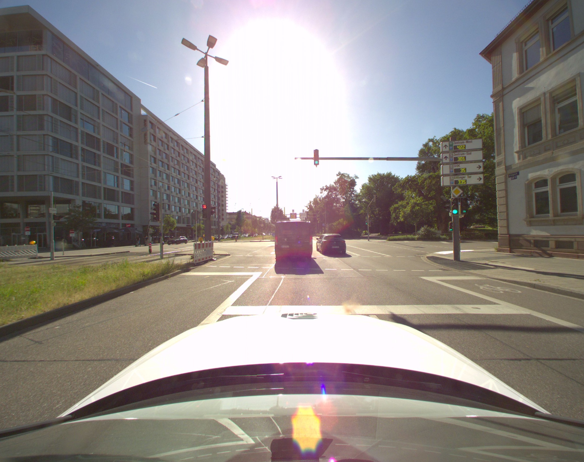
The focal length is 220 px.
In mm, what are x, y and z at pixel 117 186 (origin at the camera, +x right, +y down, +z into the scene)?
(-38268, -9014, 46765)

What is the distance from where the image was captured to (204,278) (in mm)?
7695

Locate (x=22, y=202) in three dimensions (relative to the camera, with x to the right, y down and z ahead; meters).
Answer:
(-47.26, -4.67, 37.81)

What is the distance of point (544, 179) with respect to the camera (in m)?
10.8

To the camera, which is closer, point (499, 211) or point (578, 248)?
point (578, 248)

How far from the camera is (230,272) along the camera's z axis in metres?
8.76

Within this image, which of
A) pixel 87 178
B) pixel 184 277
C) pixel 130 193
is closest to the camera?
pixel 184 277

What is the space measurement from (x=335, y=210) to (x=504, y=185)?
130 feet

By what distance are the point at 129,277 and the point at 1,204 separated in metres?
56.3

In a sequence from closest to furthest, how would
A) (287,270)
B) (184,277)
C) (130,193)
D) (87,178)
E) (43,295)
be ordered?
(43,295), (184,277), (287,270), (87,178), (130,193)

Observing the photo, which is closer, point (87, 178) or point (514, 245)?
point (514, 245)

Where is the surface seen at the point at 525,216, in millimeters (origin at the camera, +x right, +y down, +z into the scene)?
(12157, -704, 11574)

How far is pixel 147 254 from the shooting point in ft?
56.7

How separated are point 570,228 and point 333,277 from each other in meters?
11.1

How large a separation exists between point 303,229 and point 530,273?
8.56 meters

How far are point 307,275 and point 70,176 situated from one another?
4982 cm

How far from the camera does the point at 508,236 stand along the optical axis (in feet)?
40.6

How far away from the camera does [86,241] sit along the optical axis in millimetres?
37950

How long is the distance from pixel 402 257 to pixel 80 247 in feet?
148

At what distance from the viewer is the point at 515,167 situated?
11.9 metres

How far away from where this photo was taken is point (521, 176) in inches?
458

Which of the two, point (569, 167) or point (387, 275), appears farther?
point (569, 167)

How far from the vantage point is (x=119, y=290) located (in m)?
5.66
